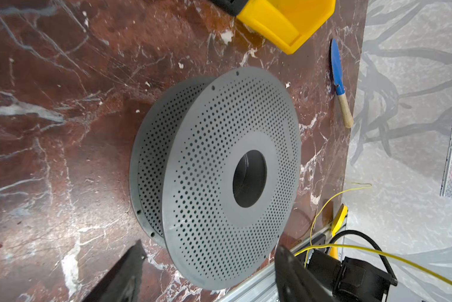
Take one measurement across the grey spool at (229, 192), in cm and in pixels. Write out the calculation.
True size: about 18.6 cm
Edge pixels: (228, 287), (231, 71)
Apparent size = sqrt((231 - 228)^2 + (287 - 71)^2) = 216 px
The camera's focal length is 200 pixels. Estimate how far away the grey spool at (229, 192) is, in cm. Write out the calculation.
Depth = focal length * true size / apparent size = 200 * 18.6 / 216 = 17.2 cm
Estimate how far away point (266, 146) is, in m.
0.21
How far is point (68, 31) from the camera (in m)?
0.14
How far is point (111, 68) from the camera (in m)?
0.17
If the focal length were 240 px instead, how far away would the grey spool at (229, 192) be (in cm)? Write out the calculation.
Depth = focal length * true size / apparent size = 240 * 18.6 / 216 = 20.7 cm
